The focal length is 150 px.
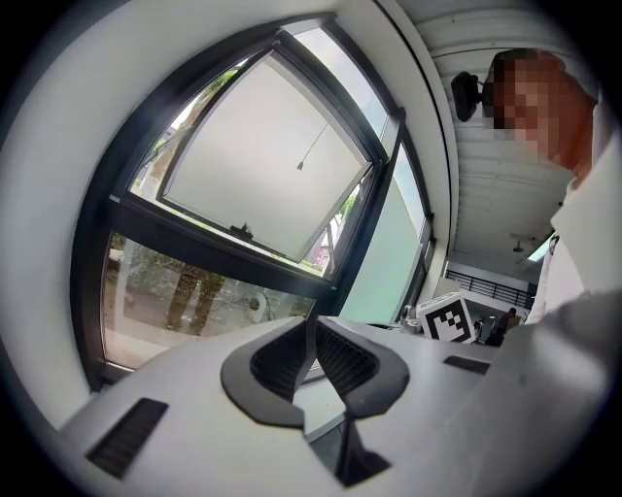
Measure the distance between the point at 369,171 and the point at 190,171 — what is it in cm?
92.9

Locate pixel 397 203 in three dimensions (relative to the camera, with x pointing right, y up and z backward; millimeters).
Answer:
(738, 368, -1102)

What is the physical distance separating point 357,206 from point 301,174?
34.9cm

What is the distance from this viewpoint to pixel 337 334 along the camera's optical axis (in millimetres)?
79

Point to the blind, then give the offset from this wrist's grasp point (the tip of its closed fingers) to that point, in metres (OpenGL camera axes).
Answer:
[271, 184], offset (-0.187, 0.349, -0.546)

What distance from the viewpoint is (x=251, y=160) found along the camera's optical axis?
563 millimetres

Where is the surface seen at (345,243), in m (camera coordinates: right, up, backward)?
(0.187, 0.019, -0.745)

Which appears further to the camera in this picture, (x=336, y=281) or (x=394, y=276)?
(x=394, y=276)

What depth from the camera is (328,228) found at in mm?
859

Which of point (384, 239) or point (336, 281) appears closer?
point (336, 281)

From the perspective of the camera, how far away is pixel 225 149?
49.4 cm

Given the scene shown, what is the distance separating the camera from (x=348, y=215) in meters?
0.82

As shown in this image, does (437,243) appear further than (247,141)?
Yes

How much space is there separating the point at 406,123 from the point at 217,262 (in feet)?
5.62

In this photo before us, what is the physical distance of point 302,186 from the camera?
730 mm

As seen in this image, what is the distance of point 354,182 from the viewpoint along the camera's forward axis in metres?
0.83

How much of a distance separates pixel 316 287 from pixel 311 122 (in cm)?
77.7

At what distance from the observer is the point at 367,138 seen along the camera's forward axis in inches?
24.84
